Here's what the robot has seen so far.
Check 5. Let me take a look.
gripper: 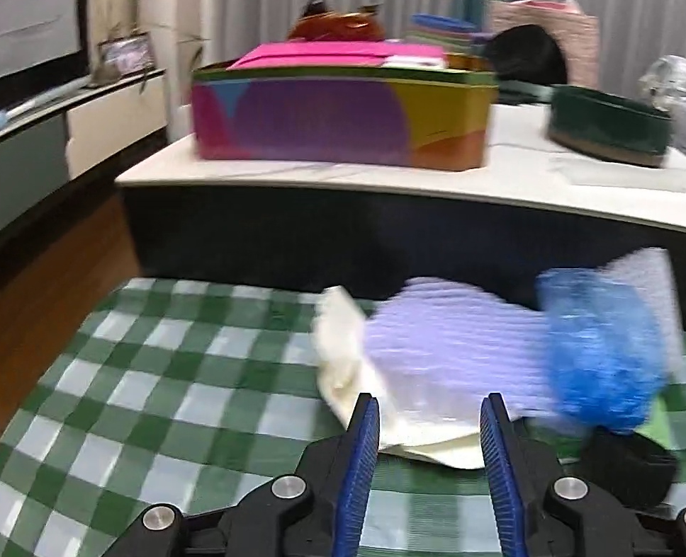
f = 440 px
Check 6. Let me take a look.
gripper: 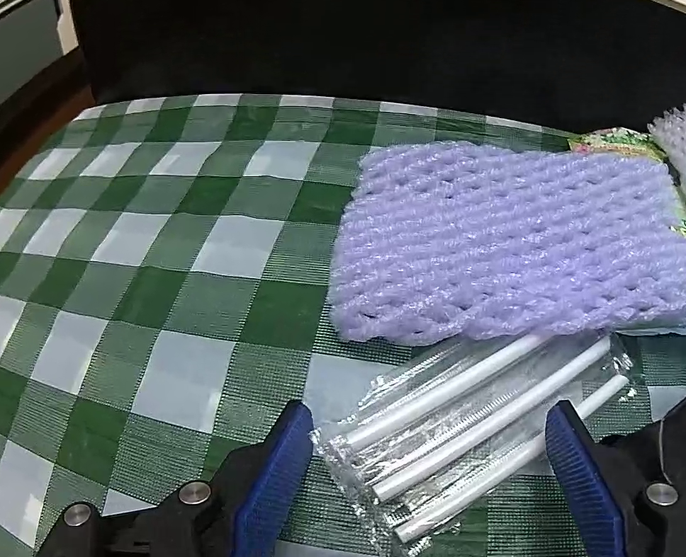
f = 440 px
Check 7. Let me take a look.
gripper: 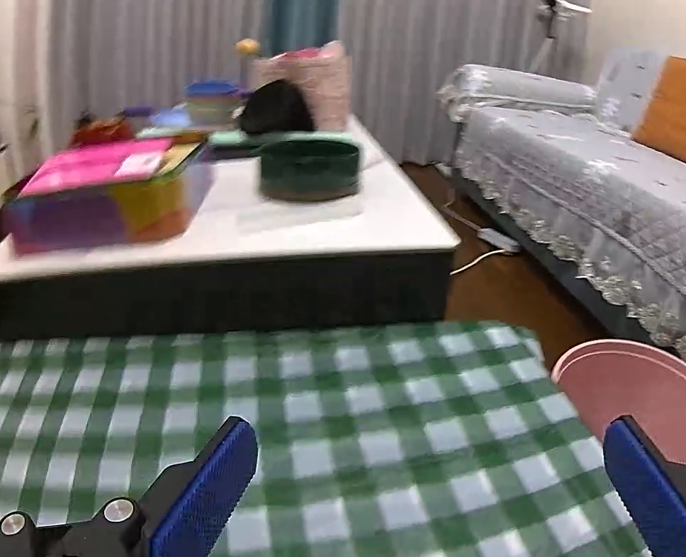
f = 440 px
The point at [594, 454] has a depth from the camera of 0.309 m.
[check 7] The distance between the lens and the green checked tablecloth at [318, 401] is 0.386 m.
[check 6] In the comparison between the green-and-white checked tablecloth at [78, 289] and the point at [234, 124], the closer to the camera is the green-and-white checked tablecloth at [78, 289].
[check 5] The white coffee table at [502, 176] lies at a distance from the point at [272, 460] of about 0.248 m.
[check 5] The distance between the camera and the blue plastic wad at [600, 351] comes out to 0.190 m.
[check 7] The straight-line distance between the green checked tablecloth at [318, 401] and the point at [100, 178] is 0.345 m.
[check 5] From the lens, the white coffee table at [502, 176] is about 0.301 m away.
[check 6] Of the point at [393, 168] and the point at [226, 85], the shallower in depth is the point at [393, 168].
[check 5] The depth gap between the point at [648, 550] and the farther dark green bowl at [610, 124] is 0.284 m.
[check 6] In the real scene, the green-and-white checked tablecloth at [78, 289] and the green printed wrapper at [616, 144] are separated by 0.265 m, point to point.
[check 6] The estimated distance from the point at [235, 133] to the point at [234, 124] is 0.008 m.
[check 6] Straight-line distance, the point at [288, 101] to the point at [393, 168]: 0.103 m.
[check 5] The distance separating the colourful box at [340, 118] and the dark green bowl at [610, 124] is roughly 0.253 m.
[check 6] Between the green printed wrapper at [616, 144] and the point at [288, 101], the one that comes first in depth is the green printed wrapper at [616, 144].
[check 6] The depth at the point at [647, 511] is 0.053 m.
